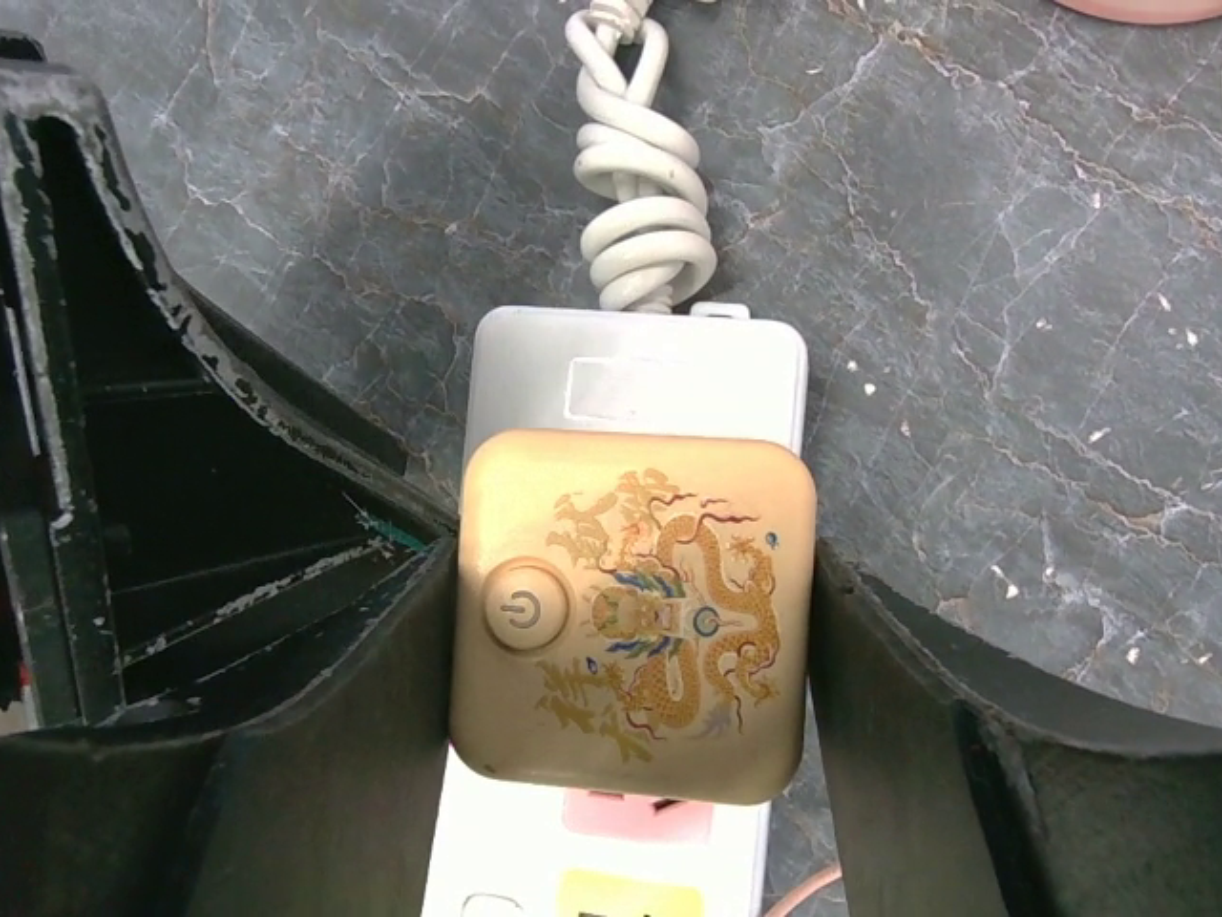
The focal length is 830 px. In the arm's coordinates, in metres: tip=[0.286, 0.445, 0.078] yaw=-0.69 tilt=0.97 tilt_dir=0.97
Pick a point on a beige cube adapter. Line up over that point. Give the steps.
Beige cube adapter: pixel (638, 535)
Where the gripper would land: (634, 554)
Gap right in the picture ≈ 0.004 m
Gap up in the picture ≈ 0.003 m
Picture right, in the arm's axes = (cos(yaw), sin(yaw)) = (cos(-0.69), sin(-0.69)) = (0.771, -0.637)
Picture up, in the arm's axes = (-sin(yaw), cos(yaw)) = (0.637, 0.771)
Move = gap right × picture right + gap up × picture up = 0.004 × (0.771, -0.637) + 0.003 × (0.637, 0.771) = (0.005, 0.000) m
Target = tip + move = (0.286, 0.445) + (0.005, 0.000) = (0.291, 0.445) m
Distance to move = √(0.005² + 0.000²) = 0.005 m
Lined up to begin with (within 0.02 m)? 0.005 < 0.02, so yes
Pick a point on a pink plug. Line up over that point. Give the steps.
Pink plug: pixel (615, 816)
Where the gripper would land: (634, 554)
Gap right in the picture ≈ -0.010 m
Gap up in the picture ≈ -0.060 m
Picture right, in the arm's axes = (cos(yaw), sin(yaw)) = (cos(-0.69), sin(-0.69)) = (0.771, -0.637)
Picture up, in the arm's axes = (-sin(yaw), cos(yaw)) = (0.637, 0.771)
Move = gap right × picture right + gap up × picture up = -0.010 × (0.771, -0.637) + (-0.060) × (0.637, 0.771) = (-0.046, -0.040) m
Target = tip + move = (0.286, 0.445) + (-0.046, -0.040) = (0.240, 0.405) m
Distance to move = √((-0.046)² + (-0.040)²) = 0.061 m
Lined up to begin with (within 0.02 m)? 0.061 ≥ 0.02, so no
